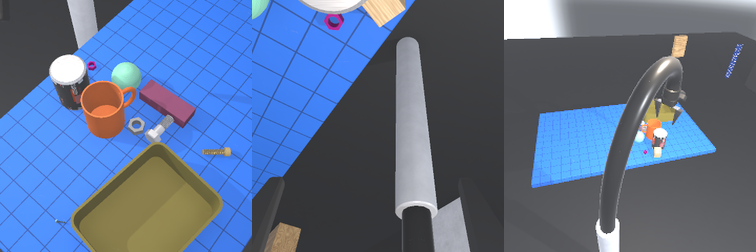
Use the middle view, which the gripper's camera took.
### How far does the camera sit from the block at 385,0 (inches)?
10.6 inches

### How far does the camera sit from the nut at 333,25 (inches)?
12.7 inches

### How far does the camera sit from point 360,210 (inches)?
80.6 inches

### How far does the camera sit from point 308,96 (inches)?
16.1 inches

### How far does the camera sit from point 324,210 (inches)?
81.6 inches

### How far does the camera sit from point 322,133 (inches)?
58.3 inches

